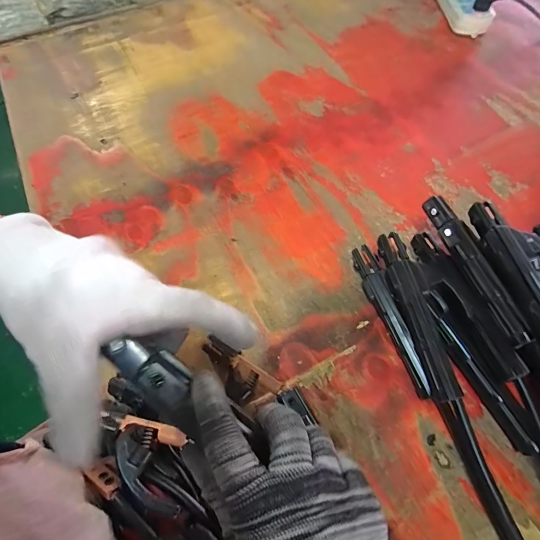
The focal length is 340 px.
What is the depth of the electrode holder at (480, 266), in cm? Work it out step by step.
Edge pixels: (432, 197), (526, 343)
True span: about 19.9 cm
Span in pixels = sqrt((526 - 432)^2 + (343 - 197)^2) = 174 px
Depth = focal length * true span / span in pixels = 340 * 19.9 / 174 = 38.9 cm
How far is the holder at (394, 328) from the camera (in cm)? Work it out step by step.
Edge pixels: (360, 247), (425, 399)
True span: about 20.4 cm
Span in pixels = sqrt((425 - 360)^2 + (399 - 247)^2) = 165 px
Depth = focal length * true span / span in pixels = 340 * 20.4 / 165 = 42.0 cm
